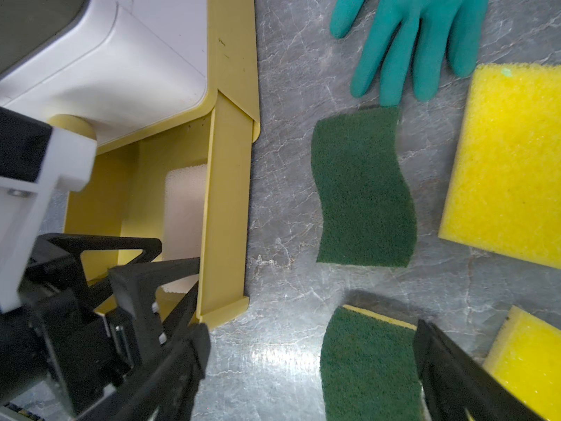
> Tell me the end-effector-frame translation to the yellow sponge at (535, 119). I need it in cm. Round it. Use a full sentence.
Reaching the yellow sponge at (535, 119) means the fingers travel 14 cm right, 7 cm up and 9 cm forward.
